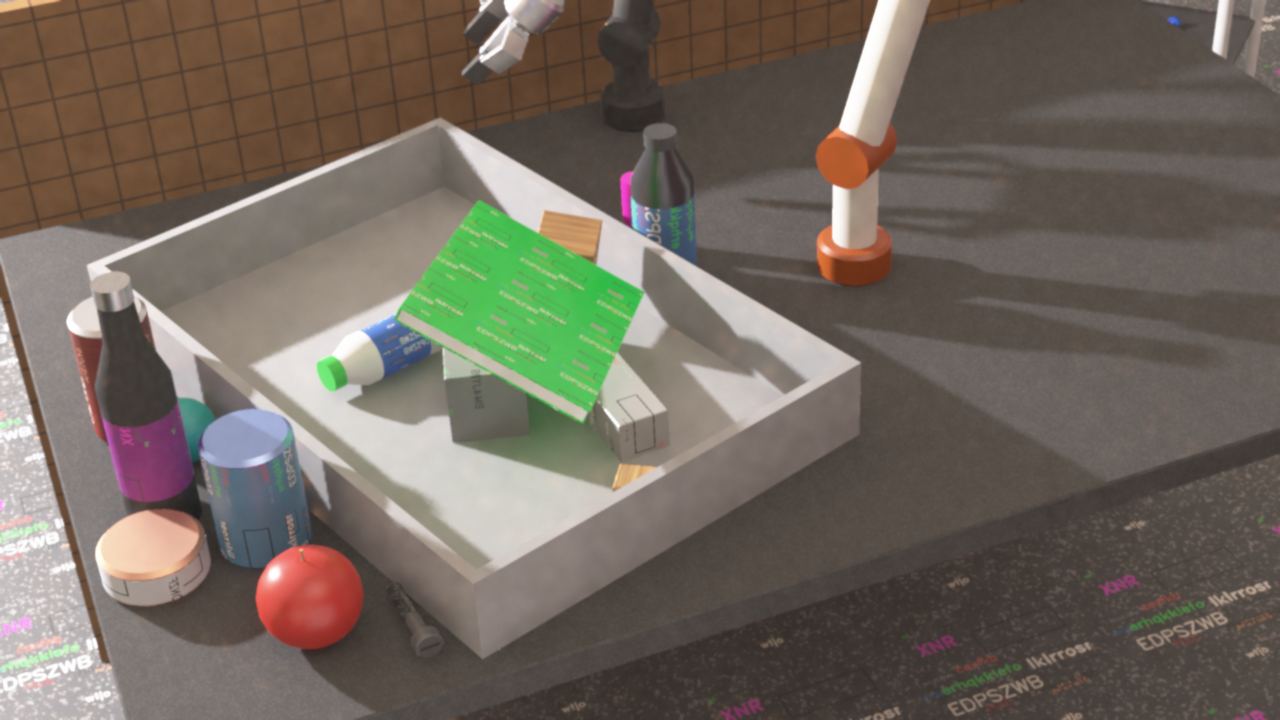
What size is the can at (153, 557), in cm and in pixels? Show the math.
Real span ≈ 8.2 cm
Opposite edges: (100, 571), (206, 544)
Apparent span = √((206 − 100)² + (571 − 544)²) = 109 px
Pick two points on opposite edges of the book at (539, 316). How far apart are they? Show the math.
Real span ≈ 16.8 cm
Opposite edges: (435, 259), (614, 358)
Apparent span = √((614 − 435)² + (358 − 259)²) = 205 px
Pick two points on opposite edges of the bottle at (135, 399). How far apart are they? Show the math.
Real span ≈ 5.8 cm
Opposite edges: (100, 408), (175, 391)
Apparent span = √((175 − 100)² + (408 − 391)²) = 77 px
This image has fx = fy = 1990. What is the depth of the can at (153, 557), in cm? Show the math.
Distance = focal length × real span ÷ apparent span = 1990 × 8.2 ÷ 109 = 149.7 cm
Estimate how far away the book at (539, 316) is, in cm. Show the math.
Distance = focal length × real span ÷ apparent span = 1990 × 16.8 ÷ 205 = 163.1 cm
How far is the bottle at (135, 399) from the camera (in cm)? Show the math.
Distance = focal length × real span ÷ apparent span = 1990 × 5.8 ÷ 77 = 149.9 cm
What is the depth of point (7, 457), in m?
2.792
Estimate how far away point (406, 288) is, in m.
1.906
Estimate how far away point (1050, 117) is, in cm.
212.9
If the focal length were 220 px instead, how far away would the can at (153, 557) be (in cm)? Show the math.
Distance = focal length × real span ÷ apparent span = 220 × 8.2 ÷ 109 = 16.6 cm
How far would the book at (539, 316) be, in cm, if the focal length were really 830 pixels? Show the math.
Distance = focal length × real span ÷ apparent span = 830 × 16.8 ÷ 205 = 68.0 cm
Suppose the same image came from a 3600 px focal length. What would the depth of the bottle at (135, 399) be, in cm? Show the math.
Distance = focal length × real span ÷ apparent span = 3600 × 5.8 ÷ 77 = 271.2 cm
